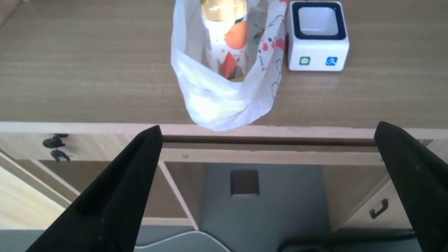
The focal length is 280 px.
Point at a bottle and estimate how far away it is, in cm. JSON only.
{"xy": [223, 2], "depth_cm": 34.9}
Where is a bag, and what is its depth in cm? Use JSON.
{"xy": [227, 103], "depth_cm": 34.8}
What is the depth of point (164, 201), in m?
0.98
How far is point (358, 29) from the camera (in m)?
0.56
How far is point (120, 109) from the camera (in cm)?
44.0
